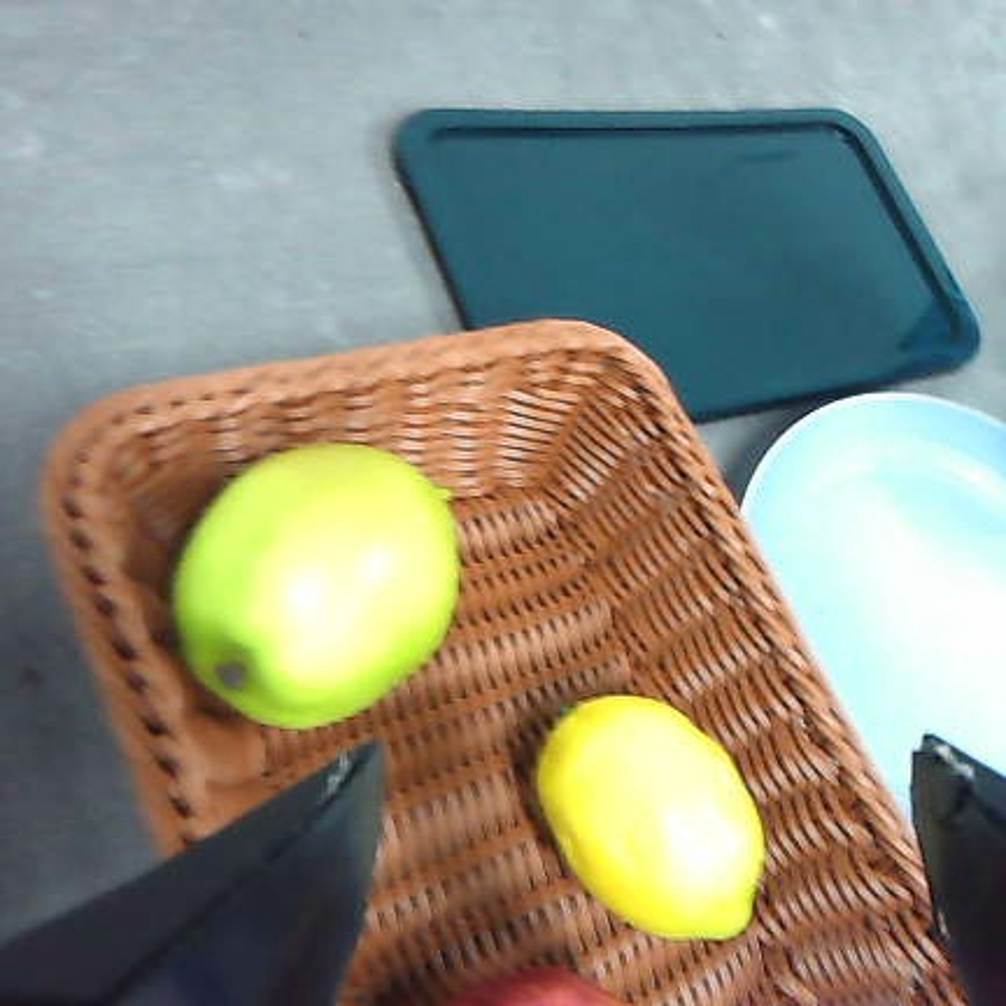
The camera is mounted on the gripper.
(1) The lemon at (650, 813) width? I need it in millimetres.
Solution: 58
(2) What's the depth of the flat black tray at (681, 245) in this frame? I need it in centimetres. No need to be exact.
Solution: 49
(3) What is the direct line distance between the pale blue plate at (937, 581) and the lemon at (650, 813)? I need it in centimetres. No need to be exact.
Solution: 22
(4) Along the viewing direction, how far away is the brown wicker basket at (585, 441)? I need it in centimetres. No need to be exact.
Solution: 39
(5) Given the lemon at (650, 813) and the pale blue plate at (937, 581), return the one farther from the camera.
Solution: pale blue plate
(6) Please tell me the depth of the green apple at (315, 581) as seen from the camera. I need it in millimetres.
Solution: 274
